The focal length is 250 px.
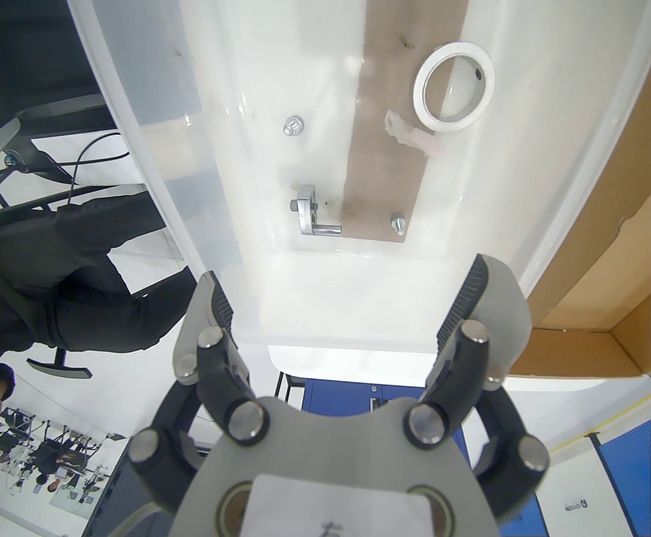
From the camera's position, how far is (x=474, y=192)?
20.1 centimetres

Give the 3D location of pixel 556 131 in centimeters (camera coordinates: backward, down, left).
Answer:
(-16.8, -9.2, -16.1)

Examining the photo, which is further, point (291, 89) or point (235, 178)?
point (235, 178)

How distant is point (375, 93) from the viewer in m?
0.16

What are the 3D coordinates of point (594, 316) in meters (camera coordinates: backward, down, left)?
(-0.285, 0.073, -0.323)

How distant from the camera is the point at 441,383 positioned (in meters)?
0.07

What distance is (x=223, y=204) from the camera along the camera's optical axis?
21.8 centimetres

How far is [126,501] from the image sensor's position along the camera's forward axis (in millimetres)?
2809

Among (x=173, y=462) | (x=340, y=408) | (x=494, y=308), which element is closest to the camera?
(x=173, y=462)

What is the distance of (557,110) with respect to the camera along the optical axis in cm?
16.0

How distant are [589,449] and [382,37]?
424.4 cm

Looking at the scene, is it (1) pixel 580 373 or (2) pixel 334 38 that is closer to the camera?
(2) pixel 334 38

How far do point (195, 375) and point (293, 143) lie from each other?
0.540ft

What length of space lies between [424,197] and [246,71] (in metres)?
0.16

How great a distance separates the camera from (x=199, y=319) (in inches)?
3.69

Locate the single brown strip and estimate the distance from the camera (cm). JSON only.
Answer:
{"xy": [386, 173], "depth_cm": 19.4}

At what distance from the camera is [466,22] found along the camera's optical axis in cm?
13.4

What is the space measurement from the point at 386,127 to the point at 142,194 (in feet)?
2.56

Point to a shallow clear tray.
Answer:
[163,152]
